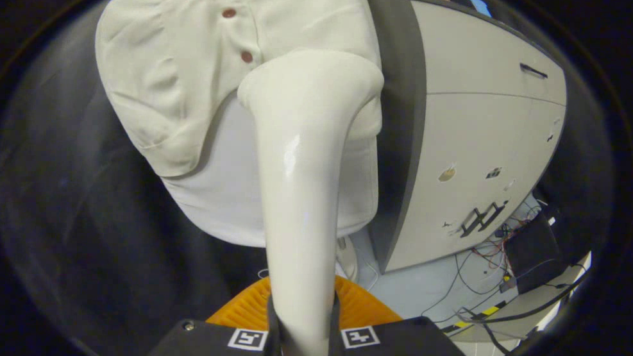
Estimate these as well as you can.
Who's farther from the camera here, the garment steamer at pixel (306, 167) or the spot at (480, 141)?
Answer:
Probably the spot at (480, 141).
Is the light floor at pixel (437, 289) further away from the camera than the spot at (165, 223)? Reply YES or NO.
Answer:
YES
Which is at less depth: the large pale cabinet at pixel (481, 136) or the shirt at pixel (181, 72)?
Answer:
the shirt
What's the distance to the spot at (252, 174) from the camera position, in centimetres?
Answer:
The spot at (252, 174) sits about 23.2 centimetres away.
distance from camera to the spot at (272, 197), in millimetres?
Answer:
Somewhere near 91 millimetres.
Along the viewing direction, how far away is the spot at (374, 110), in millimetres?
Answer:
I'd estimate 183 millimetres.
